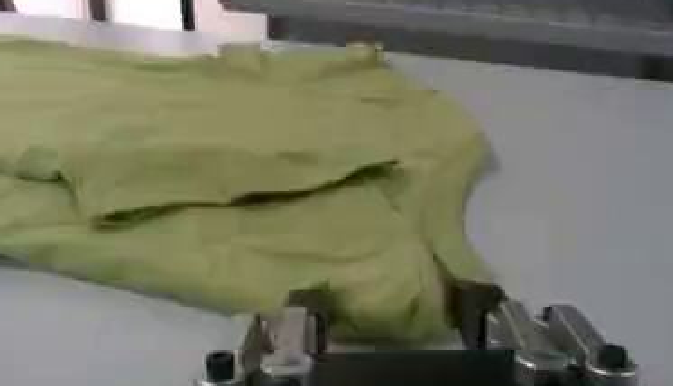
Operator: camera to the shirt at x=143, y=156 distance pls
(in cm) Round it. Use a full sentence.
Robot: Along the camera's viewing axis, the shirt at x=143, y=156 is 33cm out.
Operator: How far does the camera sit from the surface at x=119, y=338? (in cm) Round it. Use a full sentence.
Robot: The image puts the surface at x=119, y=338 at a depth of 22cm.
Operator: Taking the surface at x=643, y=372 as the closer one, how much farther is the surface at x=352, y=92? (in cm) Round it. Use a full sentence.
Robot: Relative to the surface at x=643, y=372, the surface at x=352, y=92 is further back by 25cm.
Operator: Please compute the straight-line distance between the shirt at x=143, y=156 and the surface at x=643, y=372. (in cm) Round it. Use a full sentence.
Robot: As the crow flies, the shirt at x=143, y=156 to the surface at x=643, y=372 is 26cm.
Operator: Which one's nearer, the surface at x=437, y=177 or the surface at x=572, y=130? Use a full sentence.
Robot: Of the surface at x=437, y=177 and the surface at x=572, y=130, nearest the camera position is the surface at x=437, y=177.
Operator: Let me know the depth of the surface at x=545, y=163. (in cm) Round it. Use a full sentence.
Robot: The surface at x=545, y=163 lies at roughly 36cm from the camera.
